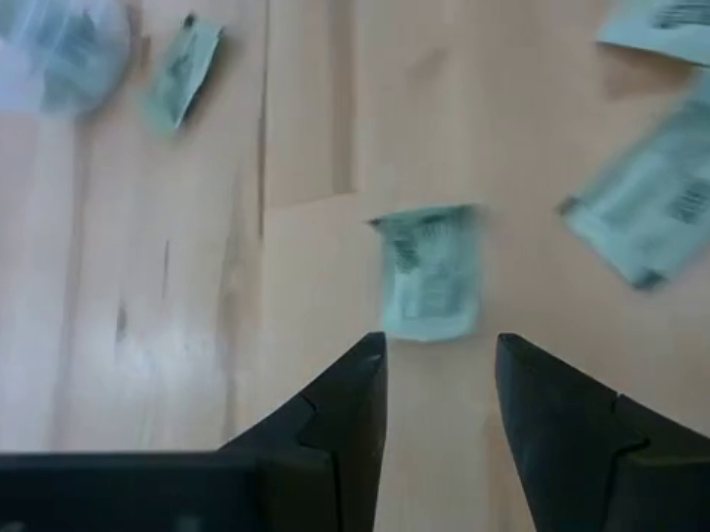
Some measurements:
Query: Quick one: fingertip distance to the packet at x=429, y=272?
Result: 0.051 m
